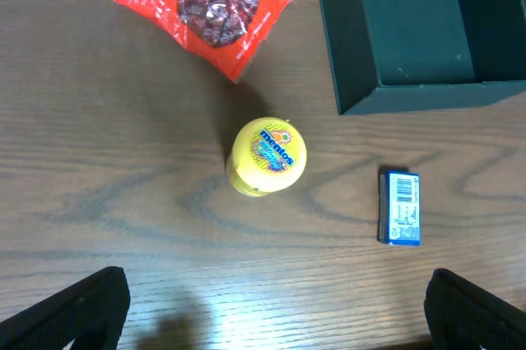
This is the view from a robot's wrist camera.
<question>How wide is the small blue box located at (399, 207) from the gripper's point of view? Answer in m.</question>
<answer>Around 0.041 metres.</answer>
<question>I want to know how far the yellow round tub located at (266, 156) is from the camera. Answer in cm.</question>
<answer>Around 23.8 centimetres.</answer>
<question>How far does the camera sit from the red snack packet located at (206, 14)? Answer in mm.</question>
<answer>Around 313 millimetres.</answer>
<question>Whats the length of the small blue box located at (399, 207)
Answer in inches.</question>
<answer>Around 3.2 inches.</answer>
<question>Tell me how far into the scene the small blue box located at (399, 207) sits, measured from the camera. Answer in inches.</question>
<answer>Around 13.2 inches.</answer>
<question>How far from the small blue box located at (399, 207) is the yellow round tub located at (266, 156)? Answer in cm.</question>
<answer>Around 17.3 centimetres.</answer>
